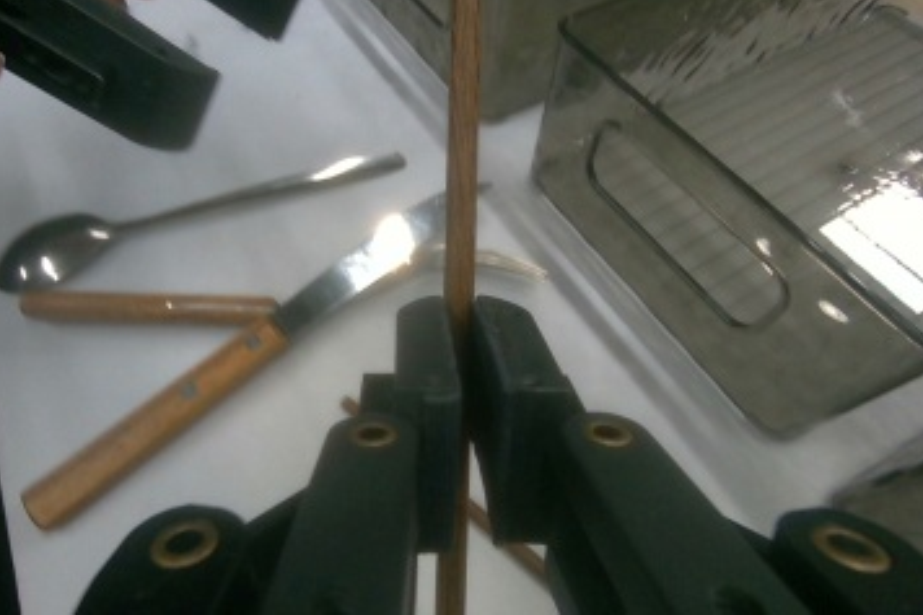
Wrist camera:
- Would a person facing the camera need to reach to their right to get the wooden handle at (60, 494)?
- yes
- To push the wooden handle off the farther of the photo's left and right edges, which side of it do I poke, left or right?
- left
